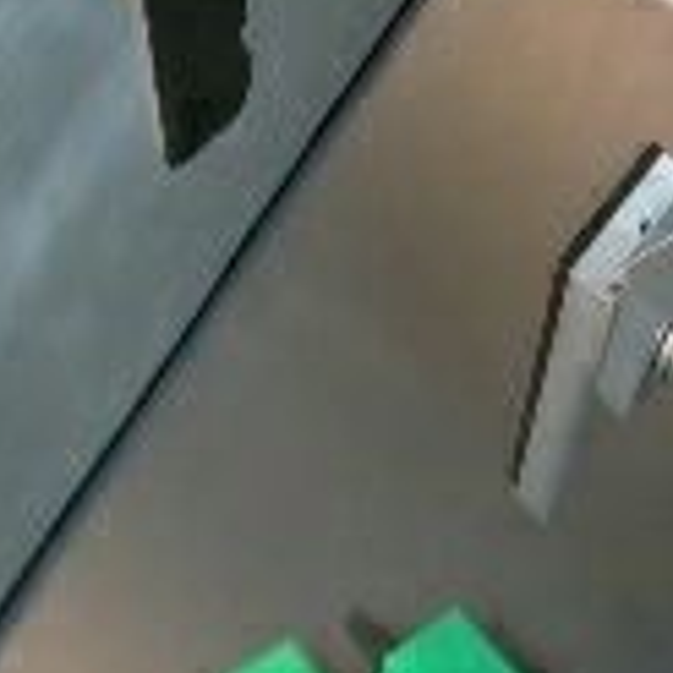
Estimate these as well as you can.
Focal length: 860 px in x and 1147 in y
Q: Is point [177, 374] or is point [495, 434] the farther one from the camera?
A. point [495, 434]
B. point [177, 374]
A: B.
Q: What's the additional depth of point [478, 194] compared with point [637, 303]?
A. 51.2 centimetres
B. 105.1 centimetres
C. 24.9 centimetres
A: C.
Q: For this image, determine the depth of point [506, 265].
A. 17.8 centimetres
B. 34.3 centimetres
A: B.
Q: Work out how far point [445, 331] is from the camera's viewpoint.
A. 23.7 centimetres
B. 34.3 centimetres
A: B.
Q: Camera-to-point [2, 205] range?
A. 369.2 centimetres
B. 36.5 centimetres
C. 170.7 centimetres
D. 78.9 centimetres
A: B.
